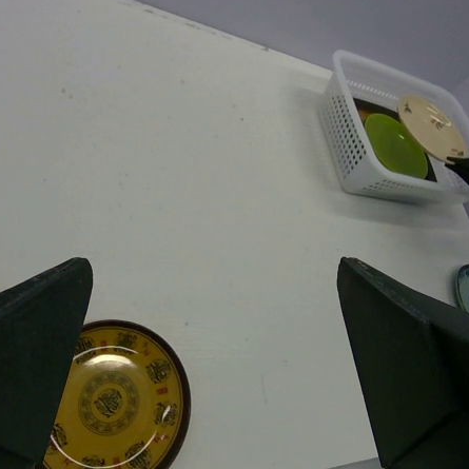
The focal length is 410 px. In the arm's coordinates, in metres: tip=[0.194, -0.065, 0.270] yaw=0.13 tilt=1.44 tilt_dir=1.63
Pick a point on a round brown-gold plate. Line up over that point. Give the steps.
Round brown-gold plate: pixel (124, 410)
Where the gripper would land: (82, 384)
Offset right in the image ~ 0.042 m
Offset up in the image ~ -0.020 m
Image right, in the arm's axes = (cos(yaw), sin(yaw)) = (cos(0.13), sin(0.13)) = (0.992, 0.130)
Image up, in the arm's axes = (-sin(yaw), cos(yaw)) = (-0.130, 0.992)
Move = offset right * image right + offset up * image up = 0.042 * (0.992, 0.130) + (-0.020) * (-0.130, 0.992) = (0.044, -0.014) m
Goal = tip + move = (0.194, -0.065) + (0.044, -0.014) = (0.238, -0.079) m
Length of the move = sqrt(0.044**2 + (-0.014)**2) = 0.046 m
Lined up before moving (within 0.02 m)? 0.046 >= 0.02, so no
